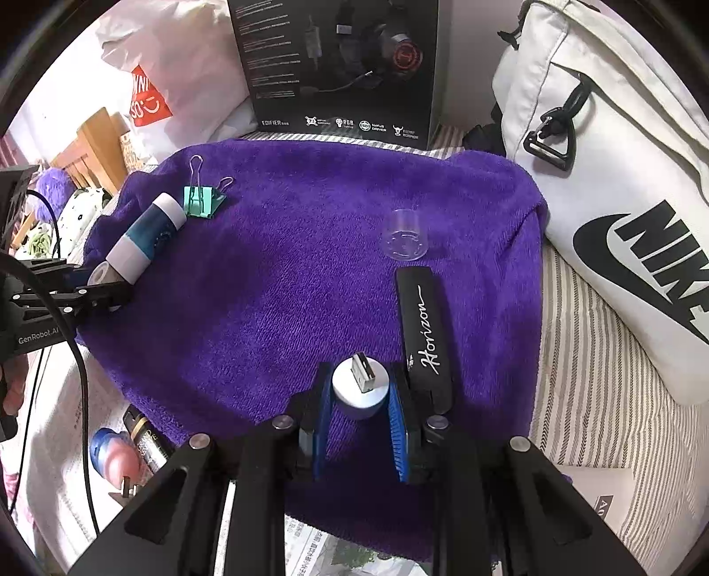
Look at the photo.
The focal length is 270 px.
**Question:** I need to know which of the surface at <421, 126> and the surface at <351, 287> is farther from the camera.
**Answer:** the surface at <421, 126>

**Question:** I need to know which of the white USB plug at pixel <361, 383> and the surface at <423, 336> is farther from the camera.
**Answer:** the surface at <423, 336>

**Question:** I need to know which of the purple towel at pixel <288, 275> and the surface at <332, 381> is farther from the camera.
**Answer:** the purple towel at pixel <288, 275>

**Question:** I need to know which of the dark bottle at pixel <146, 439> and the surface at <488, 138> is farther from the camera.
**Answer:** the surface at <488, 138>

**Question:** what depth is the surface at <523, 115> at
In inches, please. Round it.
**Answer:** 5 inches

